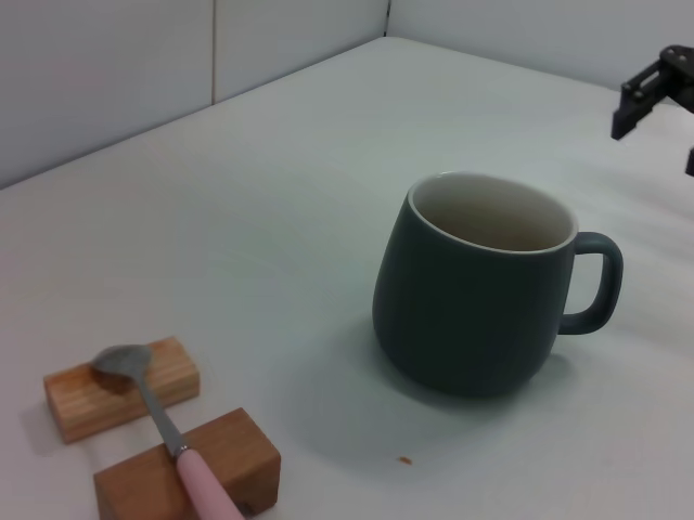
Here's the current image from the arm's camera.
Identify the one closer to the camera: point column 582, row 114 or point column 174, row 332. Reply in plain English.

The closer one is point column 174, row 332.

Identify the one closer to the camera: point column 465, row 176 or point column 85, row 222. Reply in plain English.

The closer one is point column 465, row 176.

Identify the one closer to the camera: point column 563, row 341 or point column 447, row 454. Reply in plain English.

The closer one is point column 447, row 454.

